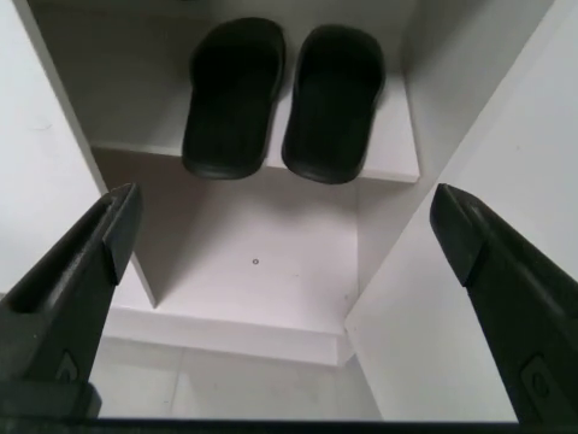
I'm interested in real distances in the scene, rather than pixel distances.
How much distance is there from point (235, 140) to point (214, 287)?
223 millimetres

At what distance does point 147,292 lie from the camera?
0.455 metres

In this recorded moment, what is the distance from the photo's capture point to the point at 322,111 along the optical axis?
0.341 m

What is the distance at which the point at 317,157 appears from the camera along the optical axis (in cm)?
32.2

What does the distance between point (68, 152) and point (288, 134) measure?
169 mm

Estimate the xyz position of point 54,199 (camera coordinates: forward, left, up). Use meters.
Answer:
(0.304, 0.190, 0.014)

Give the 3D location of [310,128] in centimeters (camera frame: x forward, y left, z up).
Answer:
(33.3, -1.7, 7.5)

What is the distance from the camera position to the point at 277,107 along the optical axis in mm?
357

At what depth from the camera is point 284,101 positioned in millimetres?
363

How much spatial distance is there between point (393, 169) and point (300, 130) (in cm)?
8.5

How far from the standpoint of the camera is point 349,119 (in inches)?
13.34

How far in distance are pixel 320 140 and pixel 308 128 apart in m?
0.015

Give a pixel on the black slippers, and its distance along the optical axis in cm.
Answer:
(328, 115), 34.0 cm

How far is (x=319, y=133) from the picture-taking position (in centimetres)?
33.2

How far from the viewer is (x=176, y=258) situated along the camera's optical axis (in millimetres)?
496
